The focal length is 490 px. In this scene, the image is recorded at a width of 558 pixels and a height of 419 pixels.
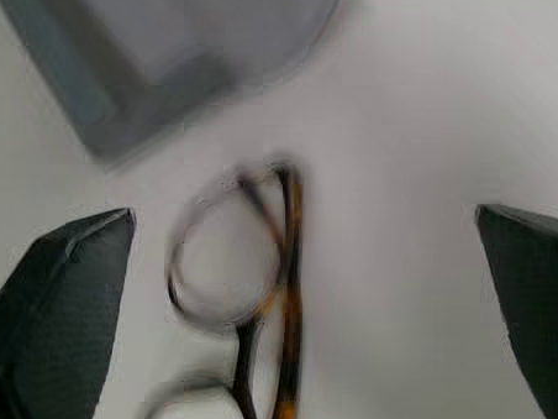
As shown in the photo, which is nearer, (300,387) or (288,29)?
(300,387)

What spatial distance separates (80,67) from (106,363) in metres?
0.118

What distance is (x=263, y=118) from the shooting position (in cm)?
19.4

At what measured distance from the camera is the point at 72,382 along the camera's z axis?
70 mm

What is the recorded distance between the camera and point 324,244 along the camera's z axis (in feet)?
0.567

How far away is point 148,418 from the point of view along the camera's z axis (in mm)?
148

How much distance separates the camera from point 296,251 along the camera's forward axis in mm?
172

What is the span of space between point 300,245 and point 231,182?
3.5 cm

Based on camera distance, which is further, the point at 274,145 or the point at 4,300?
the point at 274,145

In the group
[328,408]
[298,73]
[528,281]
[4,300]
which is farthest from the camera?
[298,73]

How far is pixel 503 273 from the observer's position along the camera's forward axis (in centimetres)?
9.5

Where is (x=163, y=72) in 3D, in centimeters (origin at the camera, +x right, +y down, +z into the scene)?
(-4.2, -5.0, 17.5)

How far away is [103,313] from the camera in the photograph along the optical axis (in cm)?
8.3

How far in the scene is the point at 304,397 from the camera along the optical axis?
153 millimetres

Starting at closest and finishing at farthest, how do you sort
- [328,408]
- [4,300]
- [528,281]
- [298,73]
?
[4,300] → [528,281] → [328,408] → [298,73]

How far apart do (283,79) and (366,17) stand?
0.049 metres

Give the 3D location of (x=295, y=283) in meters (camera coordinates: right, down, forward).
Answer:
(0.006, 0.025, 0.167)

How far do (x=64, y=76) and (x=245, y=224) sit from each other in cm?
8.2

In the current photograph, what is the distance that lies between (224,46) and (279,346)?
12.7cm

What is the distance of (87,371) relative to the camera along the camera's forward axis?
76 millimetres

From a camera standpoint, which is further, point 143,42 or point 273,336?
point 143,42

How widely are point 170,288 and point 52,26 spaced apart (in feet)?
0.345

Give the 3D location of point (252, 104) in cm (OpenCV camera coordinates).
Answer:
(-1.1, -4.3, 19.6)
